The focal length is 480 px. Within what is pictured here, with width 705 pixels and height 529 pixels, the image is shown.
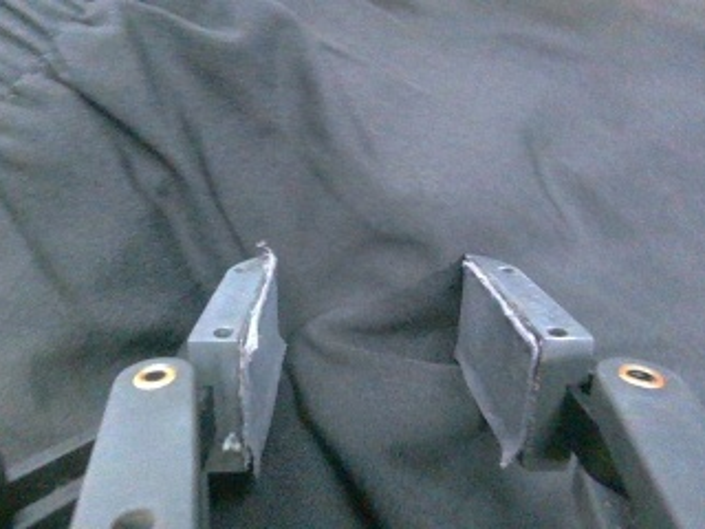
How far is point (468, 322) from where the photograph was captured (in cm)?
10.2

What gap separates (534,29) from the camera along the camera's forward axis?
186mm

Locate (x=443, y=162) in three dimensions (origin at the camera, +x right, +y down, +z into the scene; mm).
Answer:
(28, -31, 147)

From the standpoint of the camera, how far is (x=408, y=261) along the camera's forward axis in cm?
12.3

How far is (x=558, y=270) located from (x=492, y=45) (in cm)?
9.7

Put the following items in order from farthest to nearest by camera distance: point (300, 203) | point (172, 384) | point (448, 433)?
1. point (300, 203)
2. point (448, 433)
3. point (172, 384)

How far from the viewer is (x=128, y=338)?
4.19 inches

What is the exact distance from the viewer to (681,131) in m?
0.172

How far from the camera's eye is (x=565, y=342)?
72 millimetres

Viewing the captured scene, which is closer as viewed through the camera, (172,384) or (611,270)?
(172,384)

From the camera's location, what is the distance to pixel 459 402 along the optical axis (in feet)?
0.329

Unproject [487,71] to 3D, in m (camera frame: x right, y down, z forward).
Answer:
(0.049, -0.070, 0.176)

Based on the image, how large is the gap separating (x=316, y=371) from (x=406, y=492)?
30mm

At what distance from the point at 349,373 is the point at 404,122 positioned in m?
0.093

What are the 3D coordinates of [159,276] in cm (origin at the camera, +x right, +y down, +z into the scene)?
(-4.9, 0.3, 11.9)

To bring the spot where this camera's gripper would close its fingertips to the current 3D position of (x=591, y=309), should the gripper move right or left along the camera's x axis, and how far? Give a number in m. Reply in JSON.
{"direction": "right", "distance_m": 0.058}

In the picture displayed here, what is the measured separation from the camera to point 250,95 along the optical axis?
0.158m

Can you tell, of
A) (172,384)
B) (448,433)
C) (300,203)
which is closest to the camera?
(172,384)

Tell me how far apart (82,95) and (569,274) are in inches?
6.44

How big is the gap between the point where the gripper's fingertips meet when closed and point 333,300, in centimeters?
0.8

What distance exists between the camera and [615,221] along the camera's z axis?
14.9 cm

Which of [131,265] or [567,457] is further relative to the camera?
[131,265]

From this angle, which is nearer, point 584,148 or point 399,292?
point 399,292

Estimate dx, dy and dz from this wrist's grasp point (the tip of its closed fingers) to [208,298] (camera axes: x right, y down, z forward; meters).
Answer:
(-0.038, 0.001, 0.002)

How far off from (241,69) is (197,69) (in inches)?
0.60

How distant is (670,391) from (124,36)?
18.5cm

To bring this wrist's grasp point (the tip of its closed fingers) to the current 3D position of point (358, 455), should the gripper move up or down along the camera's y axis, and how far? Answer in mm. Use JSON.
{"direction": "down", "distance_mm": 30}
